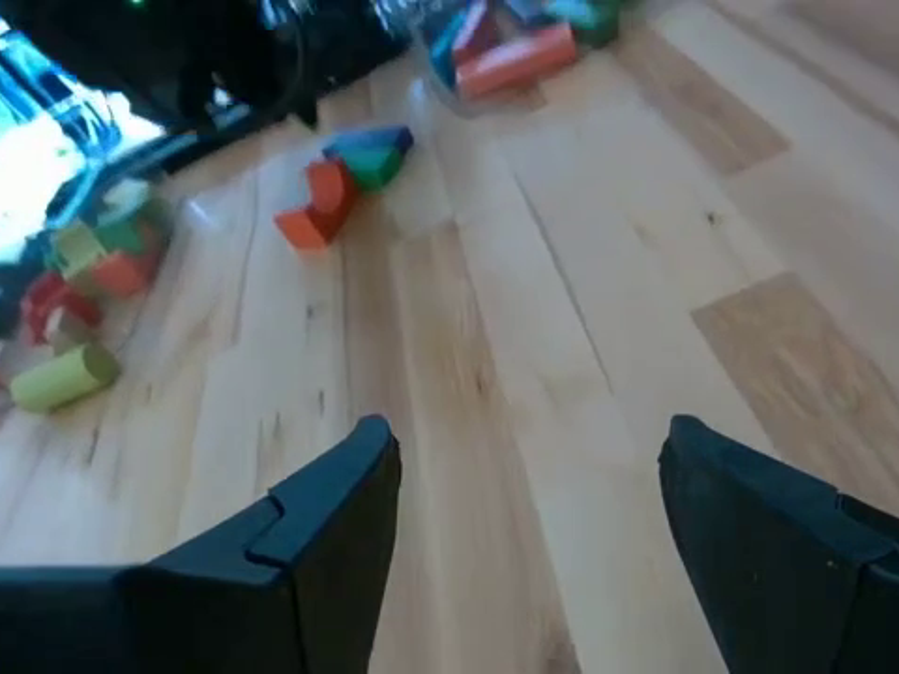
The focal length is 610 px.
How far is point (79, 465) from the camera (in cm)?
36.2
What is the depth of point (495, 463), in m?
0.251
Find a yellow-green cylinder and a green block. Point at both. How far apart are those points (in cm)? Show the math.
Yellow-green cylinder: at (73, 375), depth: about 39.3 cm
Green block: at (373, 161), depth: about 42.8 cm
Offset across the image: about 24.2 cm
Depth offset = 42.8 - 39.3 = 3.5 cm
Total distance = sqrt(offset across the image^2 + depth offset^2) = sqrt(24.2^2 + 3.5^2) = 24.5 cm
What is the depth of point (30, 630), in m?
0.036
